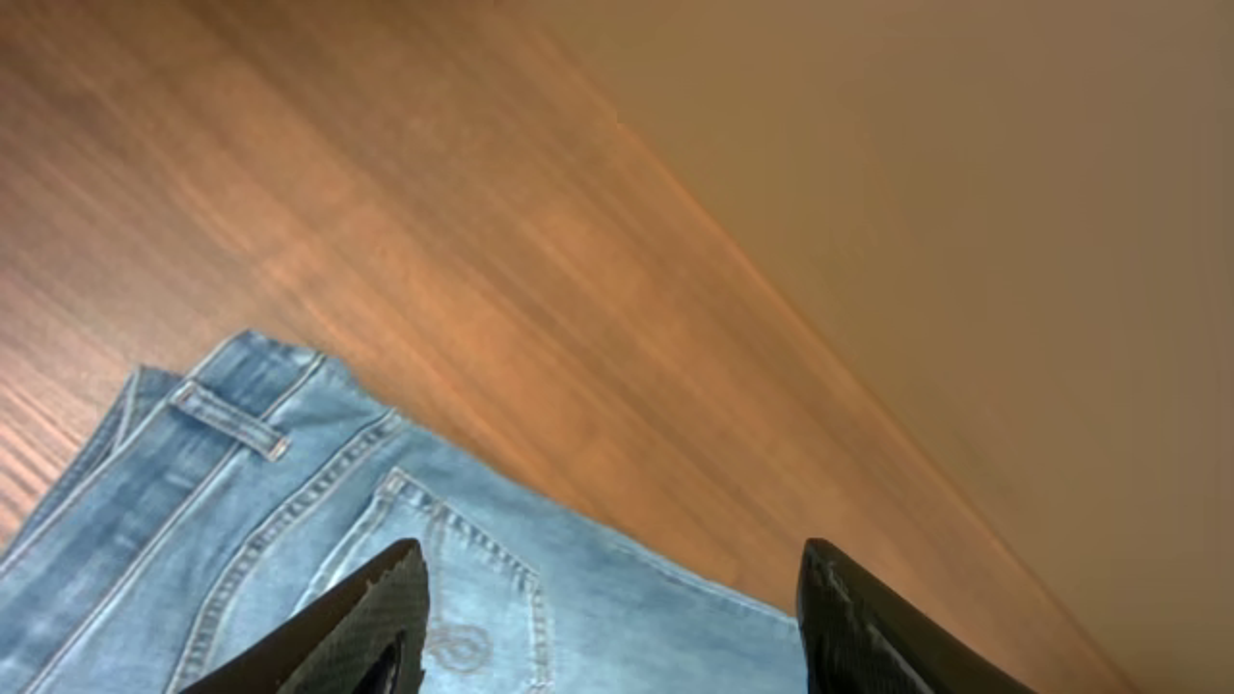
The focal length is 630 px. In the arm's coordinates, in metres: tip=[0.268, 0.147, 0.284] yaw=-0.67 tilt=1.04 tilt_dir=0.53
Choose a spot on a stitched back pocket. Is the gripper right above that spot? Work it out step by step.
Stitched back pocket: at (486, 646)
Where the gripper would land: (308, 634)
Error right in the picture ≈ 0.099 m
Error up in the picture ≈ -0.004 m
Picture right, in the arm's axes = (cos(yaw), sin(yaw)) = (cos(-0.67), sin(-0.67)) = (0.784, -0.621)
Picture up, in the arm's axes = (-sin(yaw), cos(yaw)) = (0.621, 0.784)
Move = error right × picture right + error up × picture up = 0.099 × (0.784, -0.621) + (-0.004) × (0.621, 0.784) = (0.075, -0.065) m
Target = tip + move = (0.268, 0.147) + (0.075, -0.065) = (0.343, 0.082) m
Length of the move = √(0.075² + (-0.065)²) = 0.099 m
Lined up (within 0.02 m)? 0.099 ≥ 0.02, so no
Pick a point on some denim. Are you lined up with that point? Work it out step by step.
Denim: at (251, 479)
Where the gripper would land: (308, 634)
Error right in the picture ≈ -0.045 m
Error up in the picture ≈ 0.074 m
Picture right, in the arm's axes = (cos(yaw), sin(yaw)) = (cos(-0.67), sin(-0.67)) = (0.784, -0.621)
Picture up, in the arm's axes = (-sin(yaw), cos(yaw)) = (0.621, 0.784)
Move = error right × picture right + error up × picture up = -0.045 × (0.784, -0.621) + 0.074 × (0.621, 0.784) = (0.011, 0.086) m
Target = tip + move = (0.268, 0.147) + (0.011, 0.086) = (0.279, 0.233) m
Length of the move = √(0.011² + 0.086²) = 0.087 m
Lined up (within 0.02 m)? 0.087 ≥ 0.02, so no
